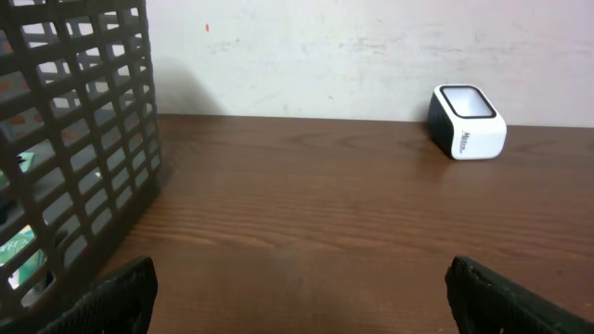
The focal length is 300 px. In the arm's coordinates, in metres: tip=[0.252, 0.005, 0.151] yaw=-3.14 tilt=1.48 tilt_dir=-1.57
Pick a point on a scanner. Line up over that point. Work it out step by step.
Scanner: pixel (468, 121)
Spot straight below the gripper: below the picture
Offset right in the picture ≈ 0.255 m
Offset up in the picture ≈ 0.360 m
Picture right, in the arm's axes = (cos(yaw), sin(yaw)) = (cos(-3.14), sin(-3.14)) = (-1.000, -0.002)
Picture up, in the arm's axes = (-sin(yaw), cos(yaw)) = (0.002, -1.000)
Move = offset right * picture right + offset up * picture up = 0.255 * (-1.000, -0.002) + 0.360 * (0.002, -1.000) = (-0.254, -0.361) m
New position = tip + move = (0.252, 0.005) + (-0.254, -0.361) = (-0.002, -0.356) m
Length of the move = sqrt((-0.254)^2 + (-0.361)^2) = 0.441 m
Lined up already (within 0.02 m)? 0.441 >= 0.02, so no
